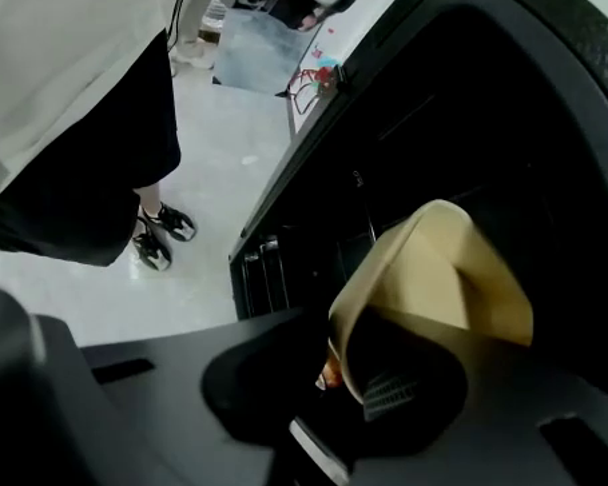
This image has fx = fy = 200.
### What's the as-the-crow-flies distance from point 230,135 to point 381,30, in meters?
1.240 meters.

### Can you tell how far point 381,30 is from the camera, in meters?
0.068 meters.

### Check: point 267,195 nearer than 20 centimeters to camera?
No.

